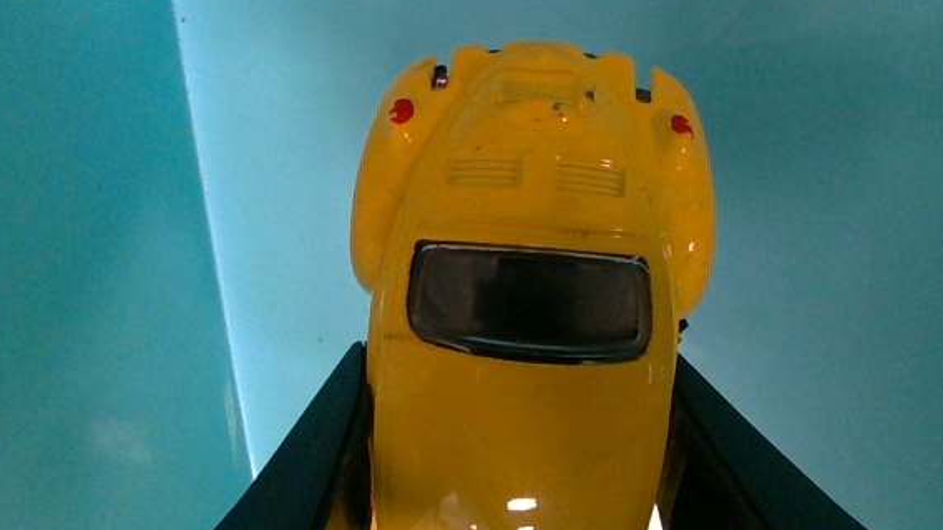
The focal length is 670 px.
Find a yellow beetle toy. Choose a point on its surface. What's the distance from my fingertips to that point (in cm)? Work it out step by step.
Where the fingertips would meet: pixel (494, 347), depth ≈ 10.2 cm
Yellow beetle toy: pixel (527, 298), depth ≈ 7.4 cm
Forward = object depth - fingertip depth = 7.4 - 10.2 = -2.8 cm
Right of the fingertips ≈ 0.1 cm
Down from the fingertips ≈ -1.1 cm
Distance = √(forward² + right² + down²) = √((-2.8)² + 0.1² + (-1.1)²) = 3.0 cm
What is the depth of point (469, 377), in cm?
7.4
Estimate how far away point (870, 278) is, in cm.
15.2
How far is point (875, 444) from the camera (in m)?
0.158
